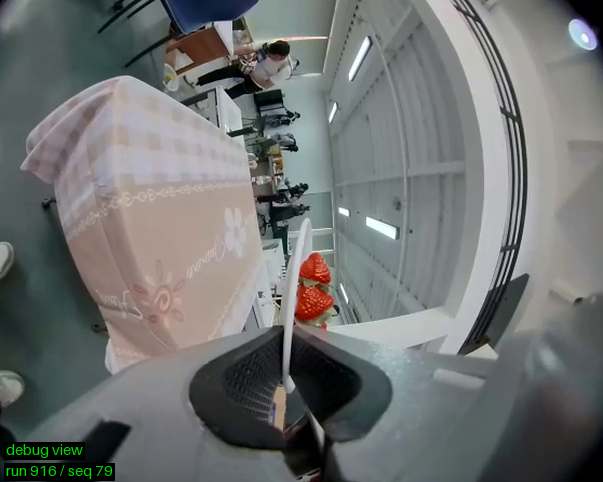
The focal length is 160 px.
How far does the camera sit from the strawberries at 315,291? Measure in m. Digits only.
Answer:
0.14
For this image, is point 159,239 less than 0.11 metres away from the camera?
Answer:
No
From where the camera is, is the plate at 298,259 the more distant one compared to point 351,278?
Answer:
No
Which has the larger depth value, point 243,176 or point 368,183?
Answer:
point 368,183
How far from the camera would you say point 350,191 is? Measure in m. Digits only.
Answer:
4.92
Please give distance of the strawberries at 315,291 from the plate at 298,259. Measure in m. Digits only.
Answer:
0.05
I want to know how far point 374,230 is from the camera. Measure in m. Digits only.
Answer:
3.82
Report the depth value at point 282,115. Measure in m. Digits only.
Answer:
4.21
